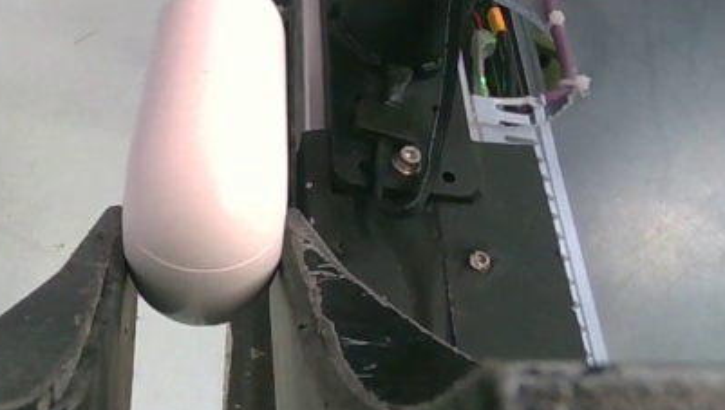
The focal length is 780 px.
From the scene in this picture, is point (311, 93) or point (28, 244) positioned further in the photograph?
point (311, 93)

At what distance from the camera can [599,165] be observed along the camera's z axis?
1.380 ft

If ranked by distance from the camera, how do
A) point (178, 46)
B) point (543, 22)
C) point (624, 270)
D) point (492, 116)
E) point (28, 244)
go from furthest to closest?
point (543, 22), point (492, 116), point (624, 270), point (28, 244), point (178, 46)

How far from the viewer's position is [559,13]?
455mm

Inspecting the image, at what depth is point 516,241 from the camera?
1.227 feet

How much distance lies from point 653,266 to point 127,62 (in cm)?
26.9

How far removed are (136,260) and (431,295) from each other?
0.248 m

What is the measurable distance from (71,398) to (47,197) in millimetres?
272

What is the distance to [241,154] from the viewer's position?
4.45 inches

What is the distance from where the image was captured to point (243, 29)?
5.17 inches

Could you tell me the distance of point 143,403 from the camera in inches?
11.41

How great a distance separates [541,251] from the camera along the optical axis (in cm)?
37.5

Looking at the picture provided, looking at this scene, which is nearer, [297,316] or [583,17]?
[297,316]

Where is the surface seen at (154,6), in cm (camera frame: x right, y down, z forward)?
(-11.0, -10.5, 39.5)

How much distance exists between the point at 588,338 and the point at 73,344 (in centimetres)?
30.9

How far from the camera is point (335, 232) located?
35.1cm

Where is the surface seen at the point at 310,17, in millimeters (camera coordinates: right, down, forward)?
(-29, -102, 417)

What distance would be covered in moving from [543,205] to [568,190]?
0.074 ft

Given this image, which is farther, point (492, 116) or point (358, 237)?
point (492, 116)

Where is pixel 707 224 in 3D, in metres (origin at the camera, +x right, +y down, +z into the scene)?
(0.167, 0.008, 0.419)

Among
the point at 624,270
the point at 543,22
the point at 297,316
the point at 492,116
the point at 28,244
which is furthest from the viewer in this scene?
the point at 543,22

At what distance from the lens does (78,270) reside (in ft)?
0.346

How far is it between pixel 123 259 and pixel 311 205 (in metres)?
0.243
